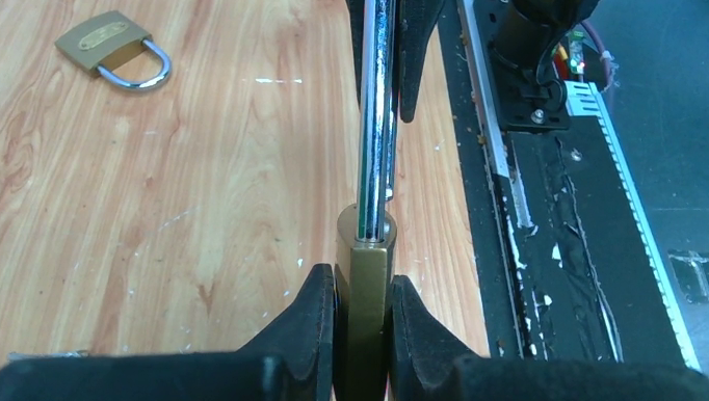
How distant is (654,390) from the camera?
0.114 feet

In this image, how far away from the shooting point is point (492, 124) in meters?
0.429

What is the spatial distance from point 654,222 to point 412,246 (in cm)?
22.0

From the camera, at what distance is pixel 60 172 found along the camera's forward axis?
363 millimetres

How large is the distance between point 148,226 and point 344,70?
23.3 cm

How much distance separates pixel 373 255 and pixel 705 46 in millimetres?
612

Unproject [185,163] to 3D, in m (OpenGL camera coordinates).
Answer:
(-0.139, 0.030, -0.377)

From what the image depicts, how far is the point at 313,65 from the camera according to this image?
17.67 inches

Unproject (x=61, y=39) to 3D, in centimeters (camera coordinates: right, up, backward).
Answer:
(-26.4, 14.4, -41.9)

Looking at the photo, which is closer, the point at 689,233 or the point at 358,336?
the point at 358,336

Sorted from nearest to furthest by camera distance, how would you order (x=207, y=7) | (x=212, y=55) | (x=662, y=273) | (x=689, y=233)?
(x=662, y=273) → (x=689, y=233) → (x=212, y=55) → (x=207, y=7)

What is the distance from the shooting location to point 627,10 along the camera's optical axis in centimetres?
54.1

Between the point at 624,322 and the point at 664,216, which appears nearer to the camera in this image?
the point at 624,322

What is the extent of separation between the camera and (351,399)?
4.22 inches

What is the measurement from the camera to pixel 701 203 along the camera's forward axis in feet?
1.298

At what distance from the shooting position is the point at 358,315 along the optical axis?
4.06 inches

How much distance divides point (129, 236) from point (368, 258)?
0.291 metres

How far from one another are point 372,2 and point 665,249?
373mm

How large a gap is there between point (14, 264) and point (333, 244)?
8.91 inches

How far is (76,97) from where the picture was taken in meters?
0.404

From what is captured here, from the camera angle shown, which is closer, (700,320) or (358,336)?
(358,336)

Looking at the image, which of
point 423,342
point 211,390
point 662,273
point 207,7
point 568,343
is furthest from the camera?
point 207,7

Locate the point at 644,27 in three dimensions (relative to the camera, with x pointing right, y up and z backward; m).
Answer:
(0.344, 0.205, -0.527)
